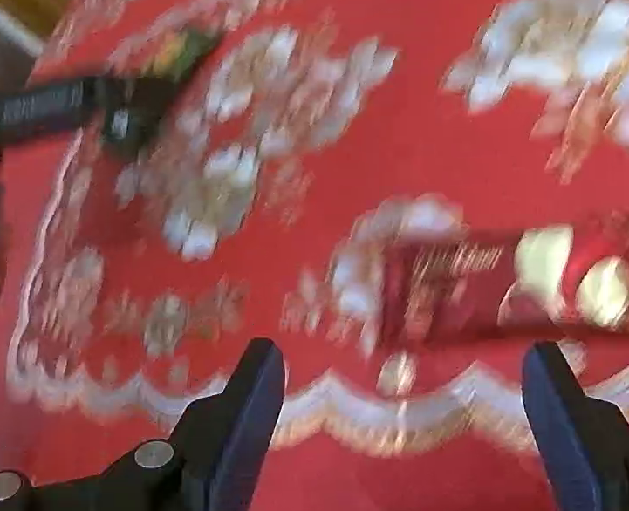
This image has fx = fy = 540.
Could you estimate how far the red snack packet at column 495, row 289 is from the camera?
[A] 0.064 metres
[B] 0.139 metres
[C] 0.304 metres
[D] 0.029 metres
B
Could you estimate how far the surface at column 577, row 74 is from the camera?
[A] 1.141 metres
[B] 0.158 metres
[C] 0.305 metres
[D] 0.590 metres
B
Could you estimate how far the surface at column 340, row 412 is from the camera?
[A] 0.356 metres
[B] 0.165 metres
B
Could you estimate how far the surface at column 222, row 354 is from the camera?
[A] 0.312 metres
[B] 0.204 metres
B
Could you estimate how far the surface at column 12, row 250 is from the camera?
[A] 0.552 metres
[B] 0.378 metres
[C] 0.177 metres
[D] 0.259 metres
B
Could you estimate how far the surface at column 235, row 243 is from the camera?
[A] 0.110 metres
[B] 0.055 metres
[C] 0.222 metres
C
